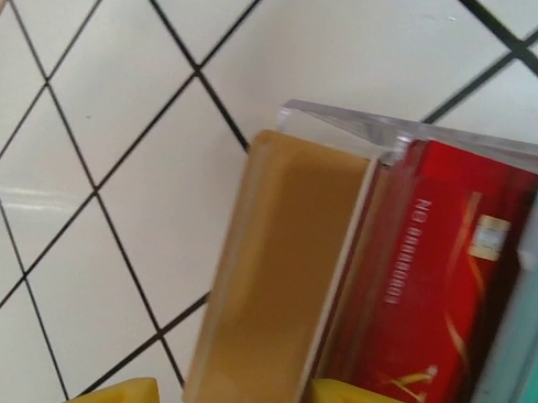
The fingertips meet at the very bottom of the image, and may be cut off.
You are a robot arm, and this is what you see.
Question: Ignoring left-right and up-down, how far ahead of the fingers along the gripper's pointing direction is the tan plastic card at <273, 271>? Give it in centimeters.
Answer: 3.5

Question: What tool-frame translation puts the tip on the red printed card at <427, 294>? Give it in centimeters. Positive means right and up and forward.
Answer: [4.8, 1.2, 2.2]

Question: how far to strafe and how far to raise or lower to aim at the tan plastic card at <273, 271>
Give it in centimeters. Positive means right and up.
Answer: [1.1, 1.1]

